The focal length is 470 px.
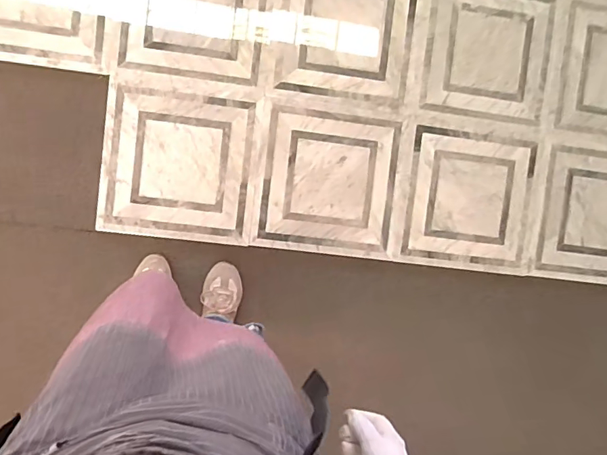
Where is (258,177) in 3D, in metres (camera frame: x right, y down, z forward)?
(-0.120, -0.131, 1.234)

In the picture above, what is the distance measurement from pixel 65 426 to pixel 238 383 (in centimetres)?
17.7

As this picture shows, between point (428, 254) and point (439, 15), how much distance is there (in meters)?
0.64

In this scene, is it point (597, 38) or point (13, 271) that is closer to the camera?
point (13, 271)

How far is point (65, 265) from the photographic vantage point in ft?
3.94

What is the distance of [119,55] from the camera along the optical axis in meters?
1.17

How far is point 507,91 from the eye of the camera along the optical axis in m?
1.29

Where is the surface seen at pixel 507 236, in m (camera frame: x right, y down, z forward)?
(0.547, 0.025, 1.307)

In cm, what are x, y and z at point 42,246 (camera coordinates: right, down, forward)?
(-68.8, 4.9, 118.8)

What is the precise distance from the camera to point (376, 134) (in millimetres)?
1267

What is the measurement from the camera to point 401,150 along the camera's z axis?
128.4 centimetres

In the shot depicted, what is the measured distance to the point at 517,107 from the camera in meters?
1.30

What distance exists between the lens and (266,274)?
1.26 meters

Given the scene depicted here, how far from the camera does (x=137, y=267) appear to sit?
119.1cm

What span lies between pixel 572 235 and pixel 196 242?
101.8 centimetres

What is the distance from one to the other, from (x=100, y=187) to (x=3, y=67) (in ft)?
1.23

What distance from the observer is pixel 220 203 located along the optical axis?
1220 millimetres

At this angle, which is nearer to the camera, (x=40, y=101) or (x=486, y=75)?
(x=40, y=101)

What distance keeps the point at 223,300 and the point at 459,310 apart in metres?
0.72

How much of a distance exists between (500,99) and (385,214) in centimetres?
43.3

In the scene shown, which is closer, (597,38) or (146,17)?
(146,17)
